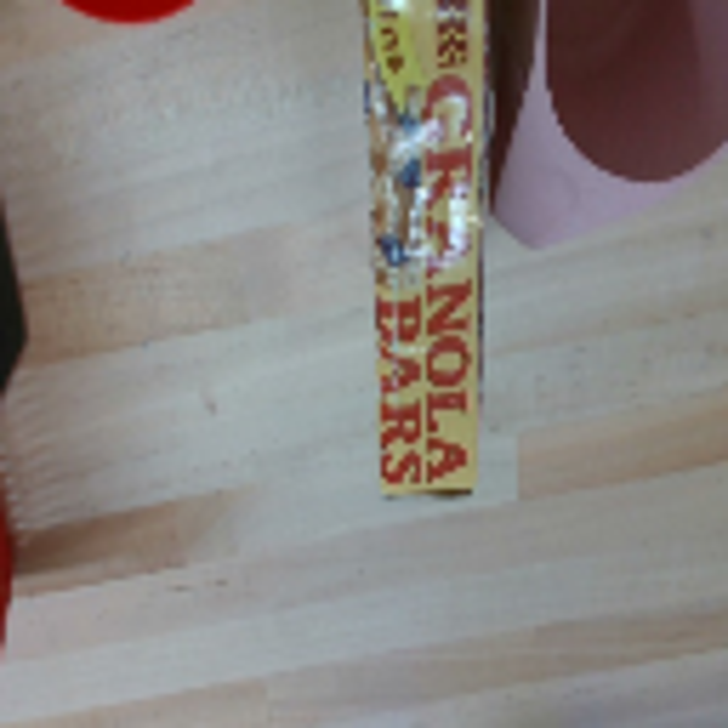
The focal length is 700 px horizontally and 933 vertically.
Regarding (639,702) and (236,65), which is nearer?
(236,65)

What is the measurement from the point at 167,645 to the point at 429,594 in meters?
0.156

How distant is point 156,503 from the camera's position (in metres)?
0.383

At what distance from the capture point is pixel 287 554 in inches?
15.53

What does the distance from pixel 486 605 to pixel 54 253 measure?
0.895 ft

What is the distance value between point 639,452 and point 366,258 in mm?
169

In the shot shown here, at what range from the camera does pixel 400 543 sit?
0.395 metres

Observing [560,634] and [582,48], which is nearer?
[582,48]

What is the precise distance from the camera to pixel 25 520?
0.386 metres

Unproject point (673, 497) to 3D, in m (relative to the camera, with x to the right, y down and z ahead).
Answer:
(0.170, 0.056, 0.390)

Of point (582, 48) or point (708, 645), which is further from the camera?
point (708, 645)

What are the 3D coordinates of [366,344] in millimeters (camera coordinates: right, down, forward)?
(1, -7, 351)

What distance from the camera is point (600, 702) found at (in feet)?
1.455

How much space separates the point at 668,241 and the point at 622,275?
0.076 feet

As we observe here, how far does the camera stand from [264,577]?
40.1 cm

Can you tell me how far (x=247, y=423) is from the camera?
0.366 metres

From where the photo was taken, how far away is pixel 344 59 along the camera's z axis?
30.3 cm

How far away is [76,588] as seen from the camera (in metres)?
0.403

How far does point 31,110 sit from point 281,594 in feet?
0.747

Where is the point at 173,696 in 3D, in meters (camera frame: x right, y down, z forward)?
(-0.117, 0.153, 0.433)

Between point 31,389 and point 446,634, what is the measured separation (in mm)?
251
